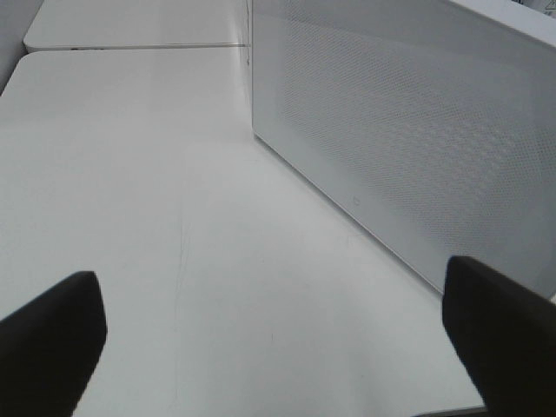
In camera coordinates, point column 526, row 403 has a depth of 9 cm.
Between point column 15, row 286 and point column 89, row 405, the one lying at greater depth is point column 15, row 286.
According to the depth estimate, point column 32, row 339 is 9 cm from the camera.
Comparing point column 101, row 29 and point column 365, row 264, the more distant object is point column 101, row 29.
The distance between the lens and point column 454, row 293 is 12 cm.
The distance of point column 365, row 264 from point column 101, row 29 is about 59 cm.
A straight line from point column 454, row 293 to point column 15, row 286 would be 41 cm long.
